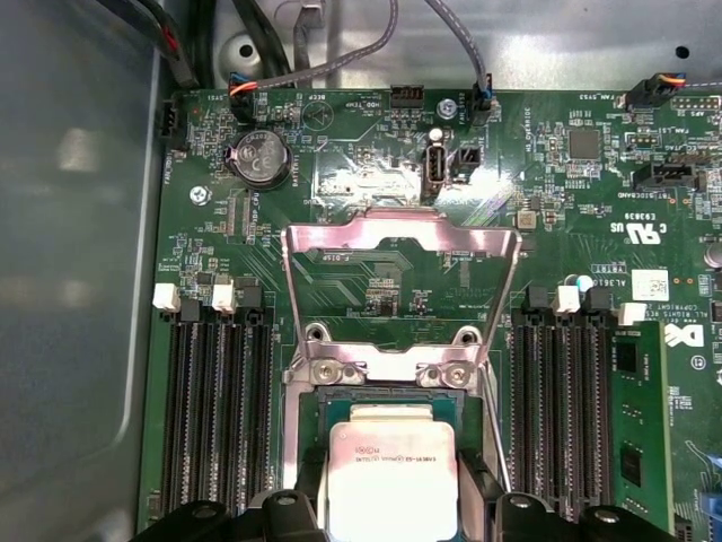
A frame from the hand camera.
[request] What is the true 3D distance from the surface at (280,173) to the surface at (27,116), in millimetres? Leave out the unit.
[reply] 76
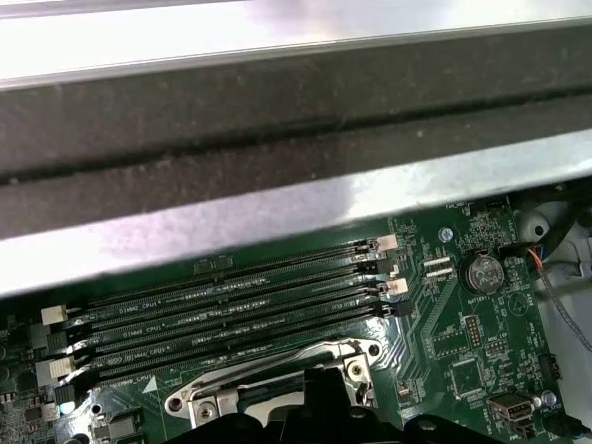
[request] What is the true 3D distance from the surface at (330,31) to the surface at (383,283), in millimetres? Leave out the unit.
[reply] 154
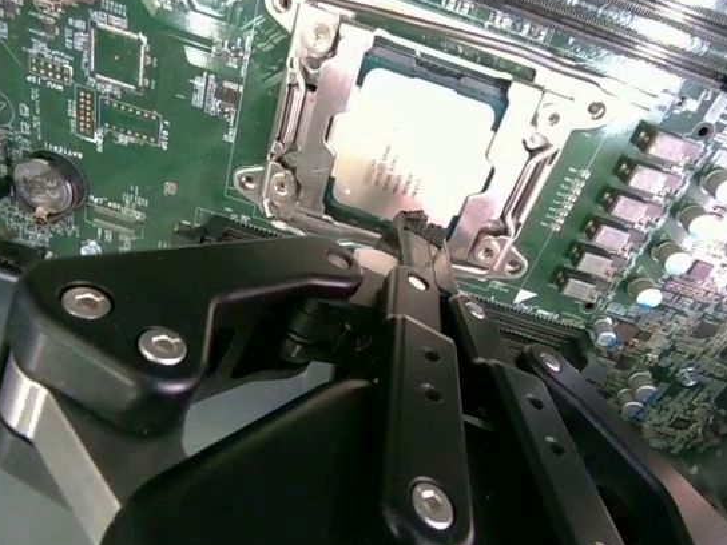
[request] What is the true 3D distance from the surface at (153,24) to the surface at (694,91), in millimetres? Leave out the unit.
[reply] 155
